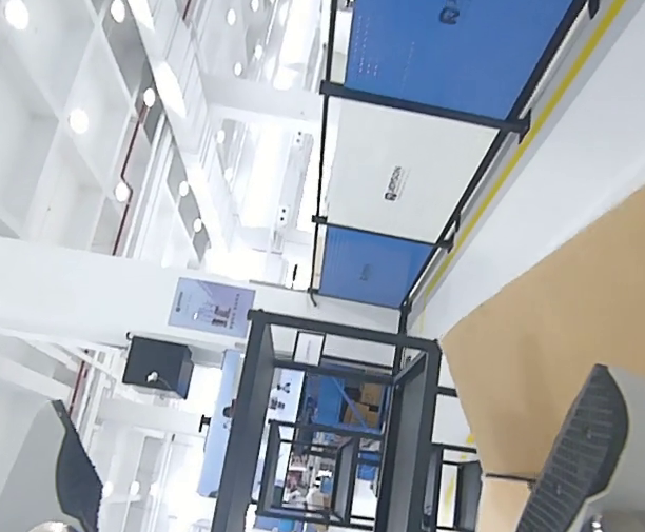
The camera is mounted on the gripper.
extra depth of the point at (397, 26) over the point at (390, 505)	5.0 feet.
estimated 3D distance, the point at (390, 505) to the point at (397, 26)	7.5 feet.
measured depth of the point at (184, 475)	16.6 feet.
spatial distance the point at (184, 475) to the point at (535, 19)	16.0 feet.
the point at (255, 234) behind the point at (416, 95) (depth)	9.5 feet.
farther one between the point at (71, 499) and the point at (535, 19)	The point at (535, 19).
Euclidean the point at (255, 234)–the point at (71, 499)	19.0 feet.
